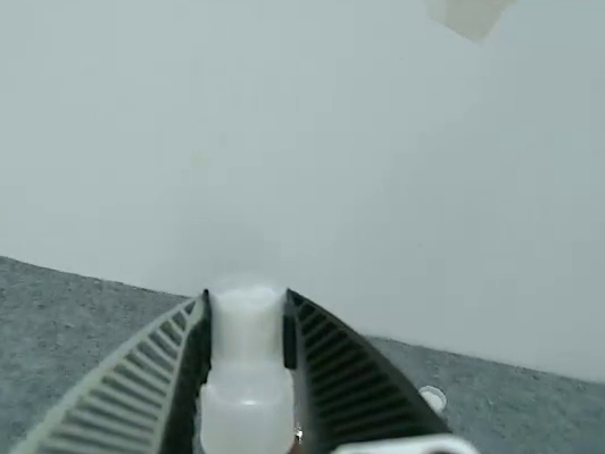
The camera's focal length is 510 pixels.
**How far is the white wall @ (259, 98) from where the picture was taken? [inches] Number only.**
17.9

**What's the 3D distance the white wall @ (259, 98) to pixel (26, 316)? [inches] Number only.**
10.9

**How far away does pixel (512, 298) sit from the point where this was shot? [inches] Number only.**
23.0

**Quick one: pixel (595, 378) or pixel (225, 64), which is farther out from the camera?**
pixel (595, 378)

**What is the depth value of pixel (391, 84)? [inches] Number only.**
17.7

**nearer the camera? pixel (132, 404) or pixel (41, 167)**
pixel (132, 404)

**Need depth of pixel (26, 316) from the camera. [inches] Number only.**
17.1

